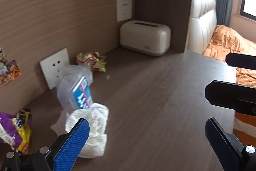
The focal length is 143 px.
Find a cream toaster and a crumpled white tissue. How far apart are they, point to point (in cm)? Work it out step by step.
Cream toaster: at (146, 37), depth ≈ 45.2 cm
Crumpled white tissue: at (93, 130), depth ≈ 20.8 cm
Gap in the image plane ≈ 23.8 cm
Depth gap = 45.2 − 20.8 = 24.4 cm
Total distance = √(gap in the image plane² + depth gap²) = √(23.8² + 24.4²) = 34.1 cm
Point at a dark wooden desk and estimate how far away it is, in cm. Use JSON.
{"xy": [157, 111], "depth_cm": 28.8}
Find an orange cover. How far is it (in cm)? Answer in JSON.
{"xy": [251, 46], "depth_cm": 152.2}
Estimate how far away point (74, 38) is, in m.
0.35
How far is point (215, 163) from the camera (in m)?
0.19
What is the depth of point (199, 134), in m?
0.24
